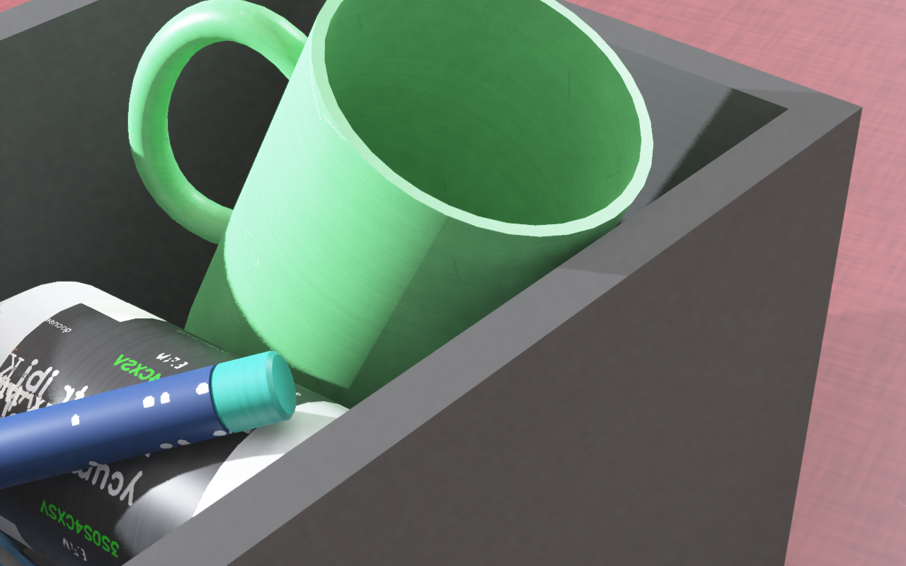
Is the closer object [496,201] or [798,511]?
[496,201]

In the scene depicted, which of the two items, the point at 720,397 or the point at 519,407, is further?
the point at 720,397

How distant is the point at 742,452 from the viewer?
47.6 cm

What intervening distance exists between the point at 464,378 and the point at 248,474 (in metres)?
0.053

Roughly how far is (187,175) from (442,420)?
224mm

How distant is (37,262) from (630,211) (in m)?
0.168

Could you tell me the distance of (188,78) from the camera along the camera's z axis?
533mm

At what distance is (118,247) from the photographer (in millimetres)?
536

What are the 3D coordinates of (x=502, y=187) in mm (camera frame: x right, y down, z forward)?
(13, -25, 476)

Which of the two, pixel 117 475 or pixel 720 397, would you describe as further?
pixel 720 397

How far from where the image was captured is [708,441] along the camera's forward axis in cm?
45.6

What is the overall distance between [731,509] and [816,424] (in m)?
0.145

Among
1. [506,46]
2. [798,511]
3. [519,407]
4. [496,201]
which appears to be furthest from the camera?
[798,511]

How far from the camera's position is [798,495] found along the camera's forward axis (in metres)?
0.590

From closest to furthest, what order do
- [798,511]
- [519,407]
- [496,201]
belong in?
[519,407], [496,201], [798,511]

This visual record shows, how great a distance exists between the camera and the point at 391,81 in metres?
0.460

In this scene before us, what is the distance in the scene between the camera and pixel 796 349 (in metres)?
0.479

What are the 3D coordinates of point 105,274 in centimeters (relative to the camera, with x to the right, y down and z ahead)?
(-10.3, -0.3, 53.6)

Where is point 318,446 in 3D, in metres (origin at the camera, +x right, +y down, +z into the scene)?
(-0.025, 0.030, 0.335)

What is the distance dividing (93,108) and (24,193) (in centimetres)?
3.1

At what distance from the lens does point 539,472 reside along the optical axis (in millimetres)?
388

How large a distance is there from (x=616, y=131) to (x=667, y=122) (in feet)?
0.159

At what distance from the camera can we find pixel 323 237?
0.403 metres
